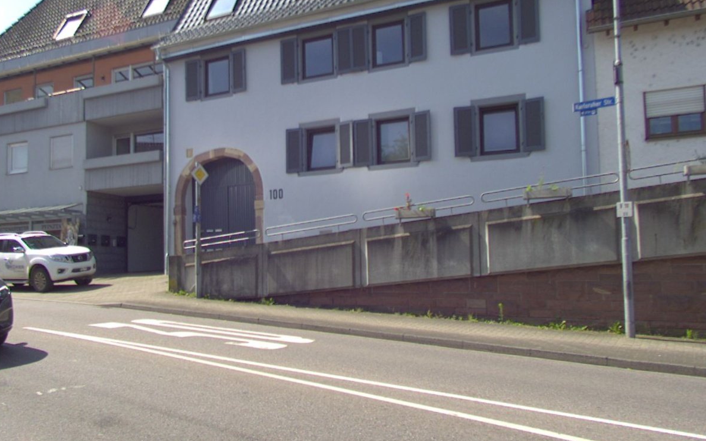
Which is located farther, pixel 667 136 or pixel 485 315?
pixel 667 136

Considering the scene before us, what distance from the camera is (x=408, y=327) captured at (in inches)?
443

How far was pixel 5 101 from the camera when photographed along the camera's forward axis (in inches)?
985

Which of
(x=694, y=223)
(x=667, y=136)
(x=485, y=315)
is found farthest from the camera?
(x=667, y=136)

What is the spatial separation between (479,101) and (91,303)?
11355mm

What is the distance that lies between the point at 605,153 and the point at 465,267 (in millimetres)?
5616

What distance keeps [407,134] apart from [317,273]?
582 cm

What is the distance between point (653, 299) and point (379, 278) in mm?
4906

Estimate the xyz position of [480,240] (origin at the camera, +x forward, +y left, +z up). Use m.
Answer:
(11.99, -2.45, -0.38)

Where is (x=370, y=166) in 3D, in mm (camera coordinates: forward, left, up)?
(17302, -475, 1495)

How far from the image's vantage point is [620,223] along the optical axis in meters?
11.0

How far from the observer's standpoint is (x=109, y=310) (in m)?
13.2

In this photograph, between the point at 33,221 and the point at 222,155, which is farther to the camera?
the point at 33,221

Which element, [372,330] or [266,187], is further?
[266,187]

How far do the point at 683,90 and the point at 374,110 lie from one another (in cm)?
744

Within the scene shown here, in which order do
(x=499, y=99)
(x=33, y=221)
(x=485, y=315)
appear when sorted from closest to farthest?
1. (x=485, y=315)
2. (x=499, y=99)
3. (x=33, y=221)

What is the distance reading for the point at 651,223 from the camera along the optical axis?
10.9 metres

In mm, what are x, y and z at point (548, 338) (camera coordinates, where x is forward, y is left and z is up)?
(10391, -3224, -1922)

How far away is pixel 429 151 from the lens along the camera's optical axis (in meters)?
16.6

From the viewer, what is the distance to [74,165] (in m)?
21.6

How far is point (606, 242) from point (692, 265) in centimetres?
131

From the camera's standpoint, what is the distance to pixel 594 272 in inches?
445

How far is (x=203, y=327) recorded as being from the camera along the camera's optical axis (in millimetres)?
10894
